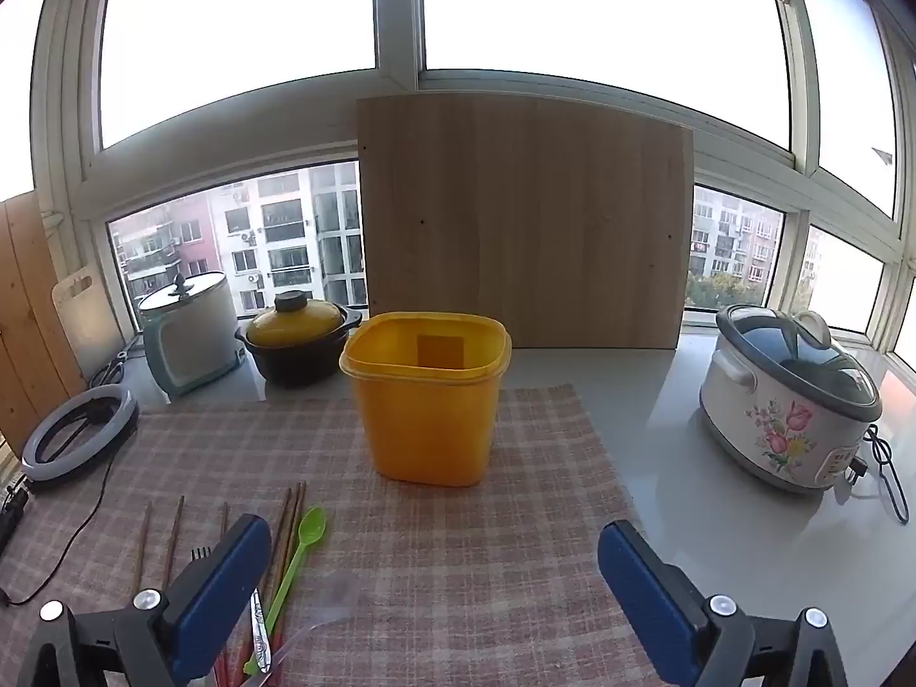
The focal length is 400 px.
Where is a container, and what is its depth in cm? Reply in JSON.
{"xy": [429, 406], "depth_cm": 32.5}
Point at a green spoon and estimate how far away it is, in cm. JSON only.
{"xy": [300, 547], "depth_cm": 32.1}
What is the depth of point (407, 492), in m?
0.39
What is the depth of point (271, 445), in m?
0.45
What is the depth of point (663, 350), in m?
0.63
